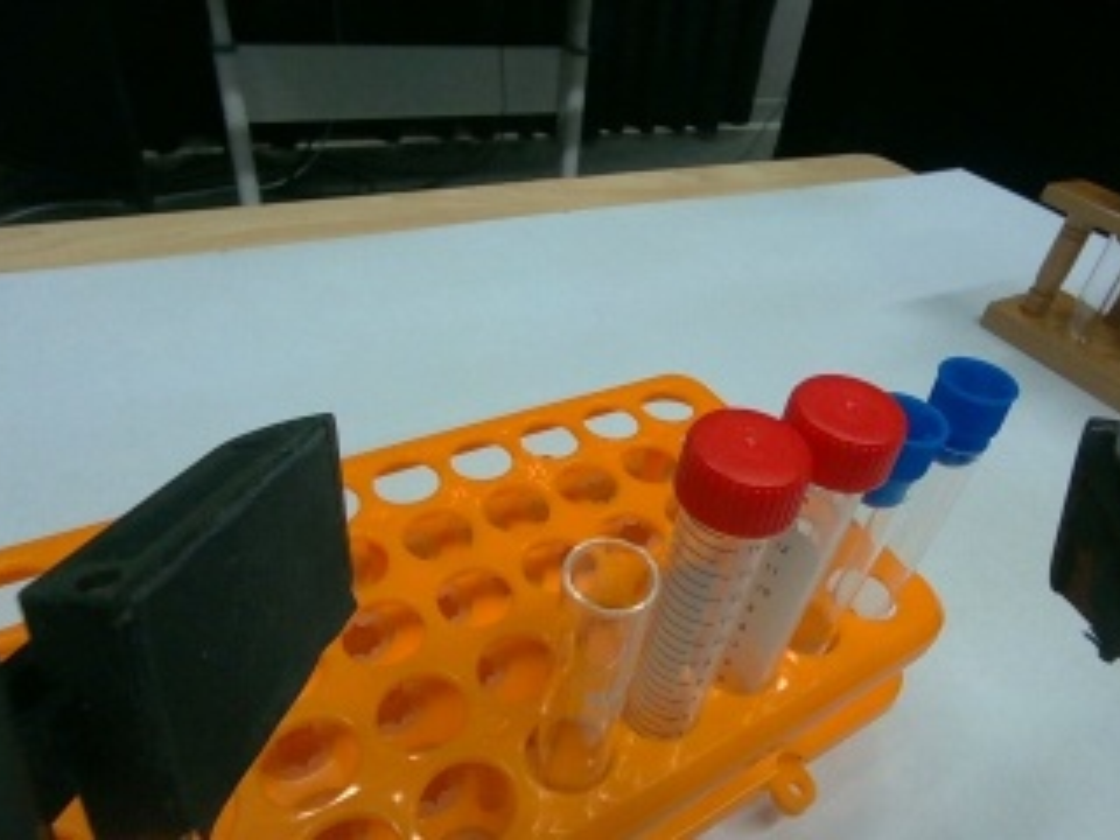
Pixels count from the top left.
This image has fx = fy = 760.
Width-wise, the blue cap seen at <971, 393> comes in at 1.4 centimeters.
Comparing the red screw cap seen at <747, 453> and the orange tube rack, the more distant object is the orange tube rack.
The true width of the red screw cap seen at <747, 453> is 1.9 centimeters.
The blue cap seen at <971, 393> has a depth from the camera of 15.4 centimeters.
